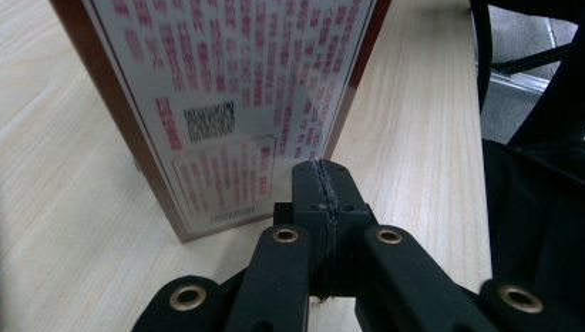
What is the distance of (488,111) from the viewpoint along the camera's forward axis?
1.11 metres

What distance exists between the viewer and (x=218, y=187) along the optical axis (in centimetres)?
10.4

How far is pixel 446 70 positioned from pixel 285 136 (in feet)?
0.52

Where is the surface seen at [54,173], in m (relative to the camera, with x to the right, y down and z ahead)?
(-0.105, 0.003, 0.134)

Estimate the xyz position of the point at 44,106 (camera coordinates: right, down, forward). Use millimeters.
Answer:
(-123, -30, 151)

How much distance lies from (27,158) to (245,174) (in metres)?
0.11

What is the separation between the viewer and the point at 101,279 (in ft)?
0.38

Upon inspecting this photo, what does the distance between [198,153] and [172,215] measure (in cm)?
3.2

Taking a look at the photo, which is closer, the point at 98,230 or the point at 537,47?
the point at 98,230

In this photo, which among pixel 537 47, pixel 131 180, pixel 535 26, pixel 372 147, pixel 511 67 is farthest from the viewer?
pixel 535 26

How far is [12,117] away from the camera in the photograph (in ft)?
0.48

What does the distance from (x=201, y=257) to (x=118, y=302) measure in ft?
0.11

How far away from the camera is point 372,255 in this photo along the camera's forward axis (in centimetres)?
6.5

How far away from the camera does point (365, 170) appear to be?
0.508ft

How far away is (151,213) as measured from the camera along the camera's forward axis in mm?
131

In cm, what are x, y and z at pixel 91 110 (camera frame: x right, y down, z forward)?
(-10.1, -2.8, 15.3)

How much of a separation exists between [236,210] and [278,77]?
0.06 meters

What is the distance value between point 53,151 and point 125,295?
77 mm

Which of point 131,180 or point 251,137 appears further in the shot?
point 131,180

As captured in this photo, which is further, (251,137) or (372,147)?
(372,147)

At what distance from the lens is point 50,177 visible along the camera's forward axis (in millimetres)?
133

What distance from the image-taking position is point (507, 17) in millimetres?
1448

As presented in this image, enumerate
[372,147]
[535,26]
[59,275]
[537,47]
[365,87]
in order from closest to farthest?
[59,275] < [372,147] < [365,87] < [537,47] < [535,26]
